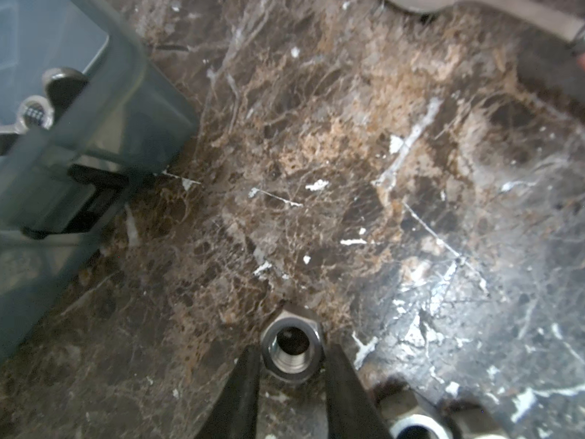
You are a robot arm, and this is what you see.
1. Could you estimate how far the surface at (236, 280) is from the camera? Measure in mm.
110
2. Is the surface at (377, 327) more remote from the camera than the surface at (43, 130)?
Yes
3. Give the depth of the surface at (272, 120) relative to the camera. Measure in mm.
110
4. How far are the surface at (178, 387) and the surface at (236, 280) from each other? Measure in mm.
53
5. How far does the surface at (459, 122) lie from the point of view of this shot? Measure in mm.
100
